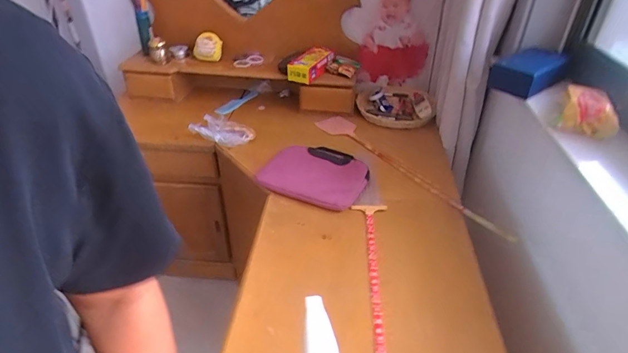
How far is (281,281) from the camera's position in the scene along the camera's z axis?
2.665 feet

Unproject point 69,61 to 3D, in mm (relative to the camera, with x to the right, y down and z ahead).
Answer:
(-135, -63, 219)

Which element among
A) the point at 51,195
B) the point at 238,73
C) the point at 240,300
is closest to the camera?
the point at 51,195

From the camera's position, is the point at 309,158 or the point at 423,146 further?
the point at 423,146

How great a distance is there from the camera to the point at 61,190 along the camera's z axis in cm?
22.4

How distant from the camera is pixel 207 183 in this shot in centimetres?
134.1

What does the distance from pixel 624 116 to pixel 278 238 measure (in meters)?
0.839

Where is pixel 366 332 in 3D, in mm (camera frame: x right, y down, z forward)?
(94, 280, 711)

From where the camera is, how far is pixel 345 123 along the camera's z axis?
1341 millimetres

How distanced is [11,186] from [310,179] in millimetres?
875

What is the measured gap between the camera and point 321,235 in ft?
3.018

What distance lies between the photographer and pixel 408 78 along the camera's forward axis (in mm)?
1470

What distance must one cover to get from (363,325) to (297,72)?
866 millimetres

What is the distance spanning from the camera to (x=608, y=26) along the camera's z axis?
3.318 ft

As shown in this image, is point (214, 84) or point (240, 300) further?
point (214, 84)

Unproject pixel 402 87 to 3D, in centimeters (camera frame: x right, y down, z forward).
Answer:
(34.1, -34.1, 152.0)

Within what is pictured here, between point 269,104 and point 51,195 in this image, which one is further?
point 269,104

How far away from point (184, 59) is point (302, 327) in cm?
114.4

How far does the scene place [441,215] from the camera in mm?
1005

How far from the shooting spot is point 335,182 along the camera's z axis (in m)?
1.037

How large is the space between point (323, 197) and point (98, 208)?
2.499 ft

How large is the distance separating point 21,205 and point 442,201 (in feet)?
3.164

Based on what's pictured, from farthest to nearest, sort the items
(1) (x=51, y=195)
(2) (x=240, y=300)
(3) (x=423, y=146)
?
(3) (x=423, y=146), (2) (x=240, y=300), (1) (x=51, y=195)
